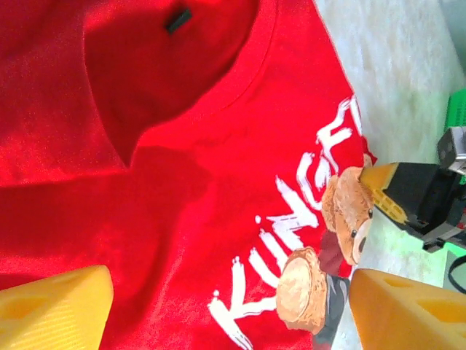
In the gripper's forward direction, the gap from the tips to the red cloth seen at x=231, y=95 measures 11.9 centimetres.
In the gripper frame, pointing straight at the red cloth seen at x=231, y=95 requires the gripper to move up.
